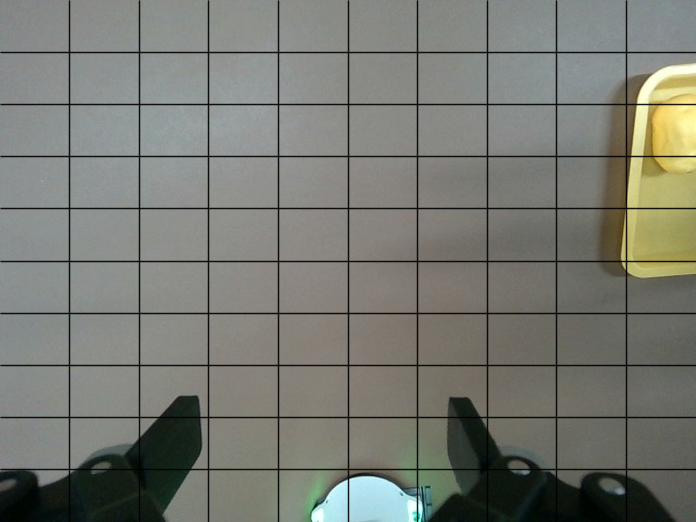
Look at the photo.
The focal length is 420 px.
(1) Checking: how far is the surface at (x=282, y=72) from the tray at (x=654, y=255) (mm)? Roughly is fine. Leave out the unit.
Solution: 548
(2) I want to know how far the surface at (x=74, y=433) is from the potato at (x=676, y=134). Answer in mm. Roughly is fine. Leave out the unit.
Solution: 959
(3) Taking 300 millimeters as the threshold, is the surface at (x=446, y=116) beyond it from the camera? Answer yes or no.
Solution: Yes
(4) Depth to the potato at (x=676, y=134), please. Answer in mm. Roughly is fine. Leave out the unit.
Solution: 500
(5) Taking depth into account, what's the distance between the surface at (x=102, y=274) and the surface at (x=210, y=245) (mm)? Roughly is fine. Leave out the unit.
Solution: 168
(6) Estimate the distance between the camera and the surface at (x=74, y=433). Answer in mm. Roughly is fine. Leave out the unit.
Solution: 678
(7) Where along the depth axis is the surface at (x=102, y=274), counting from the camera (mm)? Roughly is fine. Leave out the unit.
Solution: 603
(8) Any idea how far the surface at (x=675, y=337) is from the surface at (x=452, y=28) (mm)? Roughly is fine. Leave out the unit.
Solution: 527
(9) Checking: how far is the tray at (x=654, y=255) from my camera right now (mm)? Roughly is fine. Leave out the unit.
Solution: 567
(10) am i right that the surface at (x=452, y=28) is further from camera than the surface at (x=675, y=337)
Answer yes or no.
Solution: No
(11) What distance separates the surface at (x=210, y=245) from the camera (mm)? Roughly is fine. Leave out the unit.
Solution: 586
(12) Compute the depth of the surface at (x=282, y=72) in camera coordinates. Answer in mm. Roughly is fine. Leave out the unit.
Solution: 523
